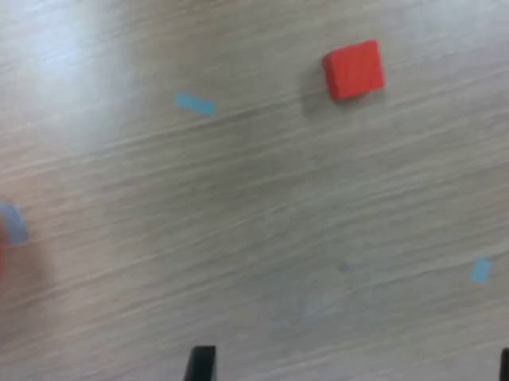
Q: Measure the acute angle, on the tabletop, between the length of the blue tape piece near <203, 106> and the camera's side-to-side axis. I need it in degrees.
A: 17°
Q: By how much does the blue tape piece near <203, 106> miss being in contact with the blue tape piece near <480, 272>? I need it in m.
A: 0.191 meters
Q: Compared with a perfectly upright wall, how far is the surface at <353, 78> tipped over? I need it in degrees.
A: 89°
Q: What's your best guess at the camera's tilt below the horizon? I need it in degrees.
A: 80°
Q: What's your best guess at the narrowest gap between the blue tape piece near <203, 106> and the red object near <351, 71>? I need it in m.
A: 0.065 meters
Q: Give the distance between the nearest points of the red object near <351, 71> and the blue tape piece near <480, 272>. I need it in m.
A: 0.132 meters
